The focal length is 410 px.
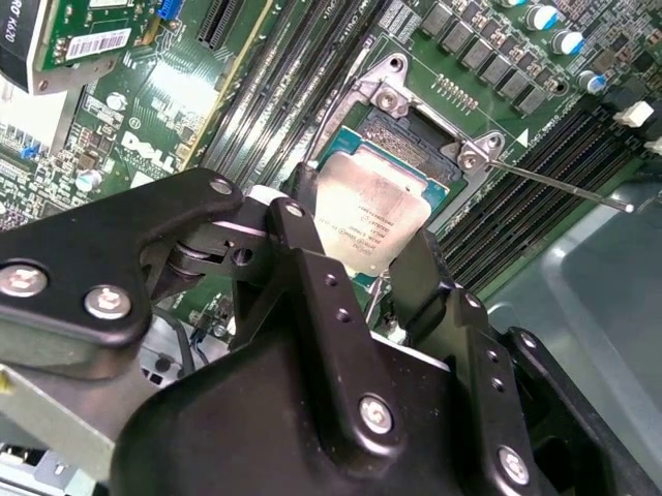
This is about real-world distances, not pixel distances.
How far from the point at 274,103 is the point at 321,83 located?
0.072ft

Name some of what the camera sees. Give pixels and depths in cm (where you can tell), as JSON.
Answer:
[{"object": "thin lever", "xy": [559, 186]}, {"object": "cpu", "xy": [378, 212], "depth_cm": 15.1}]

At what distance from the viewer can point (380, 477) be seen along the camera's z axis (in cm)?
6.2

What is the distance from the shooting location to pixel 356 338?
3.06 inches

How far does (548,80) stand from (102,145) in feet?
0.66

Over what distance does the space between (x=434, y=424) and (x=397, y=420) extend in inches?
0.67

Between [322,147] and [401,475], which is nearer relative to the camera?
[401,475]

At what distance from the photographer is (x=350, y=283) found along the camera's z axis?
0.09m

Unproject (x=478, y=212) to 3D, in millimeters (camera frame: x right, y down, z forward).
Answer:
(72, -16, 198)

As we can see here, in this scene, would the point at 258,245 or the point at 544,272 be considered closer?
the point at 258,245

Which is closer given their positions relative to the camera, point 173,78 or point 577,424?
point 577,424

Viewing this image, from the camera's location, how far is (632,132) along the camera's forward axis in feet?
0.55

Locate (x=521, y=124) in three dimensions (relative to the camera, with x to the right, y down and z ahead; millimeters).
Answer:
(84, -53, 178)

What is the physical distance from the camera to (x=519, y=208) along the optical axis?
0.20 m

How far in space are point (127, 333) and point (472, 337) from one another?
3.02 inches

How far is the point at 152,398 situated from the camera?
61 mm

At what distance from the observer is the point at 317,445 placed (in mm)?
63

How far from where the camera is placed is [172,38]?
0.17 m
